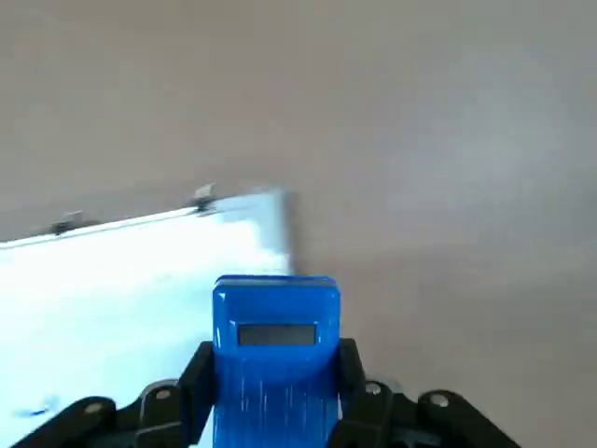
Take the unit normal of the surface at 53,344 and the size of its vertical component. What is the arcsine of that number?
89 deg
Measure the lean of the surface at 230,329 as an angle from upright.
88 deg
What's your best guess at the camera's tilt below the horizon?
82 deg
